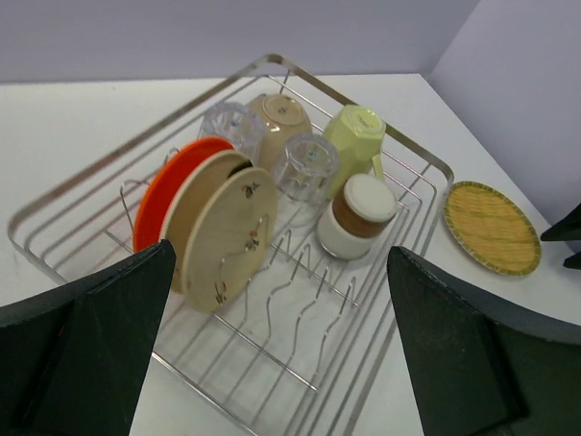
The cup @ x=358, y=214 needs to end up where the orange plate @ x=177, y=169 is; how far left/right, up/down and forward/back should it go by the camera's axes? (in cm) Count right and down and forward as positive.

-17.1, -4.0, -8.3

Which horizontal direction does the cup take toward the cream plate @ x=232, y=230 in this image, right or left?

left

Along the horizontal axis of the image, is the orange plate @ x=177, y=169 left or right of the dish rack @ x=286, y=359?

left

Which way in the image, up or down, should the robot move the orange plate @ x=177, y=169 to put it at the dish rack @ x=286, y=359?

down

Which direction on screen, down or up, brings the dish rack @ x=286, y=359 to the cream plate @ x=232, y=230?

up

